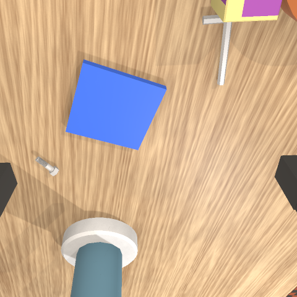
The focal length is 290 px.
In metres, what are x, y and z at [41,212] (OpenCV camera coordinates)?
(-0.118, 0.070, 0.320)

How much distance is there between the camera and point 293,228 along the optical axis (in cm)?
36.6

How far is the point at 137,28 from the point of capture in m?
0.197

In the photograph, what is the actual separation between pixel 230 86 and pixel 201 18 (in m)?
0.059

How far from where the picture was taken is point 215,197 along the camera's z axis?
1.044 feet

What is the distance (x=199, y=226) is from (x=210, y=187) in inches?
2.71

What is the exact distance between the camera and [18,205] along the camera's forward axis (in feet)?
1.018

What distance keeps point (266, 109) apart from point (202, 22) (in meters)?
0.095

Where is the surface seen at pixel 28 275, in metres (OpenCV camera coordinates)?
(-0.168, 0.179, 0.410)

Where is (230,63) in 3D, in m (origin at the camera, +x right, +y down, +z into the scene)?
(0.061, -0.063, 0.217)

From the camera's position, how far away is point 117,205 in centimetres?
31.8

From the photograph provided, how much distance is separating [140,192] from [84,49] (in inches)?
6.26

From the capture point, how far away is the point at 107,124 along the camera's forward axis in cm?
24.0

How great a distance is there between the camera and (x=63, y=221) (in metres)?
0.332

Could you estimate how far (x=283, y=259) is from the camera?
0.416 m

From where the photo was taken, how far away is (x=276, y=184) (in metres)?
0.309
